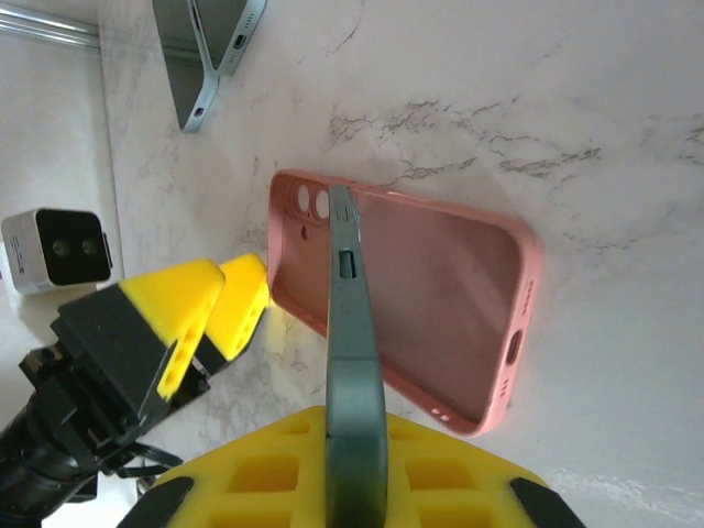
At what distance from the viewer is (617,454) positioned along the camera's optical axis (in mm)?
114

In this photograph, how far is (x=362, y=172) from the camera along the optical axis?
18.9 cm

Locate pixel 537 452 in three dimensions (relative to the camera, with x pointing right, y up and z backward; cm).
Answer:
(5.7, -5.7, -13.2)

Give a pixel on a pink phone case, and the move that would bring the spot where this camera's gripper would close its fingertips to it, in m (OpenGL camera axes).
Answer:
[440,286], offset (0.031, 0.029, -0.059)

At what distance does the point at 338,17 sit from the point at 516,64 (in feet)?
0.331

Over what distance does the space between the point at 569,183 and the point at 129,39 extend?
22.59 inches

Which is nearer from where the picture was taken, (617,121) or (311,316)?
(617,121)

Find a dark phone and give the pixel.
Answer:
(354,331)

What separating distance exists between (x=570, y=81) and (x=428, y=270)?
0.072 metres

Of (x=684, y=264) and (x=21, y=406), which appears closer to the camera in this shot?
(x=684, y=264)

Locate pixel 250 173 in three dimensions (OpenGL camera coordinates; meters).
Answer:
(-0.065, 0.061, -0.278)

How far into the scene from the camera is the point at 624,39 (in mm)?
106

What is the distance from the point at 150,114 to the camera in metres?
0.463

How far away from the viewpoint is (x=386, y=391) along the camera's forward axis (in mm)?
183

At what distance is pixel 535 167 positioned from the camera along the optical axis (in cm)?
12.7

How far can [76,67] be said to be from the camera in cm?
71.5

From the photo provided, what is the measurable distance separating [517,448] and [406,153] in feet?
0.363

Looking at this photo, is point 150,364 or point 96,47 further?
point 96,47

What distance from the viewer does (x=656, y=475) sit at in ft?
0.350
